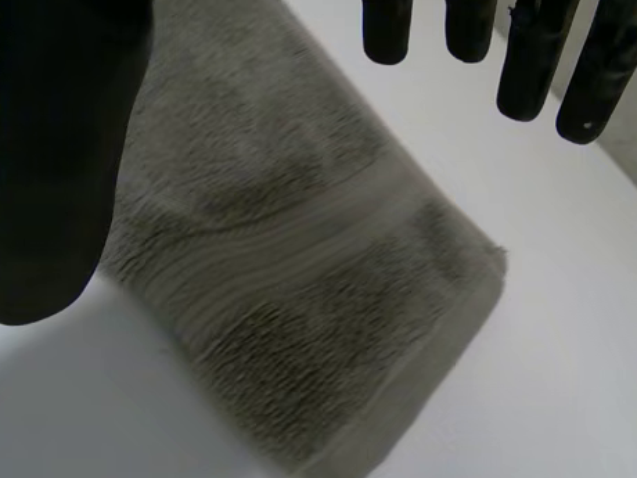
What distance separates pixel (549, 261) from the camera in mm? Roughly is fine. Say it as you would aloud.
three hundred seventy-six millimetres
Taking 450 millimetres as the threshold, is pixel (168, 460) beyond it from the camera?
no
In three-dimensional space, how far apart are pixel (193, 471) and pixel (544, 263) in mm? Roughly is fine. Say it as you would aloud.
two hundred eighty-three millimetres
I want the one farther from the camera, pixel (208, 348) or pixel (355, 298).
pixel (355, 298)
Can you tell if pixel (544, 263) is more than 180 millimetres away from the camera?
yes
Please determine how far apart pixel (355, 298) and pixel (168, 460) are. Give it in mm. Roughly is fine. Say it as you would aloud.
one hundred twelve millimetres
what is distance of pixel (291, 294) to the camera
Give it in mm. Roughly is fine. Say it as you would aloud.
two hundred forty-one millimetres
